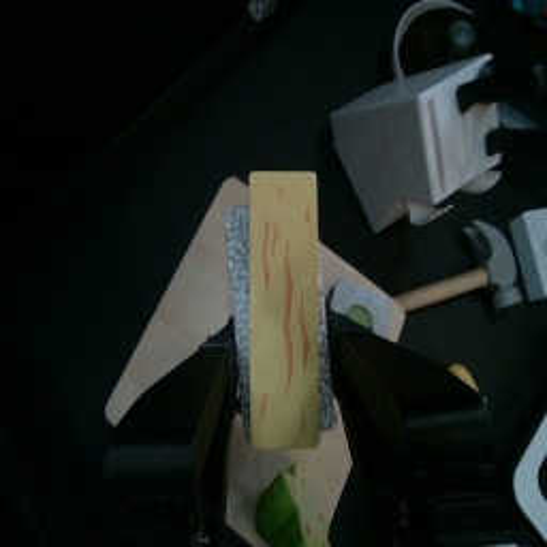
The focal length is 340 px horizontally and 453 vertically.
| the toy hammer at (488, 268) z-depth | 32.6 centimetres |
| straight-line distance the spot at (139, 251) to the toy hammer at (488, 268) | 34.2 centimetres |
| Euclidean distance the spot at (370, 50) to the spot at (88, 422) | 41.5 centimetres |
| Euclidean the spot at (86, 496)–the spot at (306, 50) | 40.7 centimetres |
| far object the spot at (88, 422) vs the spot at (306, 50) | The spot at (306, 50) |
